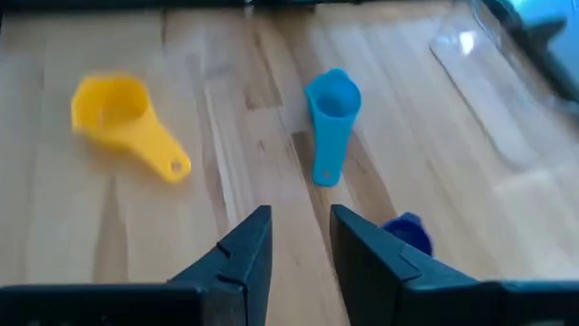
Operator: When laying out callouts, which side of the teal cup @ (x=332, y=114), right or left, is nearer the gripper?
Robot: left
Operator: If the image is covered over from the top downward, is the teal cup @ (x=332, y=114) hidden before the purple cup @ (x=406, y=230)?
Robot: yes
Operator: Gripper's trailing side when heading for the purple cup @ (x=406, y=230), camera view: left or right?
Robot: left
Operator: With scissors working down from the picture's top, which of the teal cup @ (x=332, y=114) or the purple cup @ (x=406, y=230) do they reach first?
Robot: the teal cup
